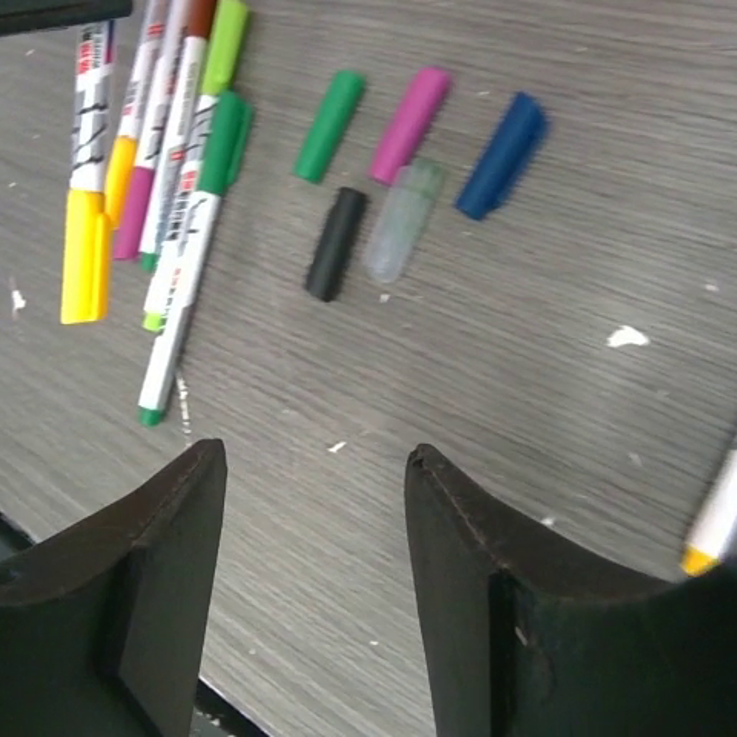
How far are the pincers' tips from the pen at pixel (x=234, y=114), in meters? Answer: 0.171m
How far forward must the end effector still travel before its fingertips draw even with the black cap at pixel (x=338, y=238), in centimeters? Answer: 11.1cm
